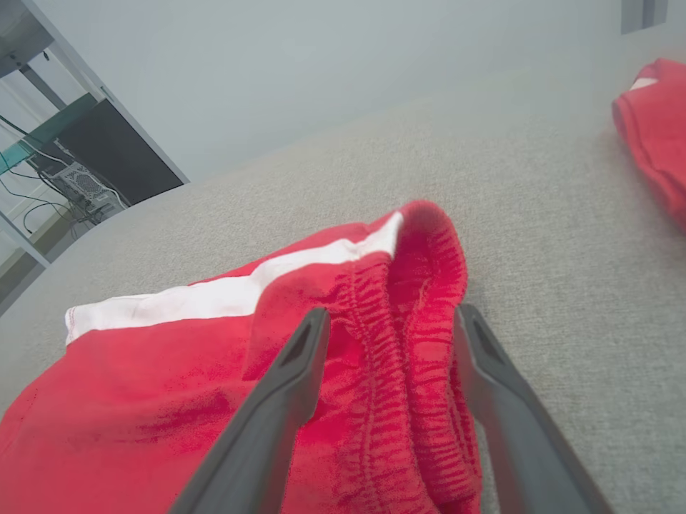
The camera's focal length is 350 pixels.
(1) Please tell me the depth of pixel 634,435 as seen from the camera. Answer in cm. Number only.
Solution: 10.2
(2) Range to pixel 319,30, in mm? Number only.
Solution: 655
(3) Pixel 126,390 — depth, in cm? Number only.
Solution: 20.7
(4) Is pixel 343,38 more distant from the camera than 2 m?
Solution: No
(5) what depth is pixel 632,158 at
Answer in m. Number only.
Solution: 0.176
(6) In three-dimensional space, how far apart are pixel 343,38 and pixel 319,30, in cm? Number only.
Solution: 4.4
